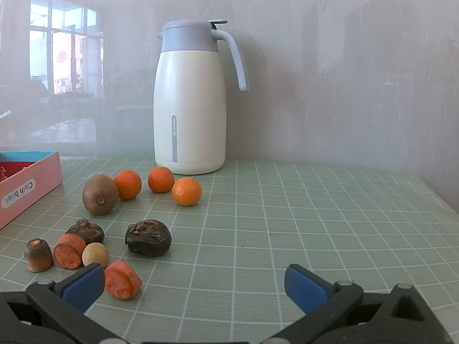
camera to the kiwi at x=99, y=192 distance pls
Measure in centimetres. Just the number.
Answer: 33.0
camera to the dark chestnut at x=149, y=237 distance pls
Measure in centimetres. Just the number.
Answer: 26.1
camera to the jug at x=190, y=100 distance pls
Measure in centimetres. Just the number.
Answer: 42.9
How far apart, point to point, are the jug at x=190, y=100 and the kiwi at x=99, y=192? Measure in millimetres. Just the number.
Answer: 213
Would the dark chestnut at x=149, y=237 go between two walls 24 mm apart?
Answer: No.
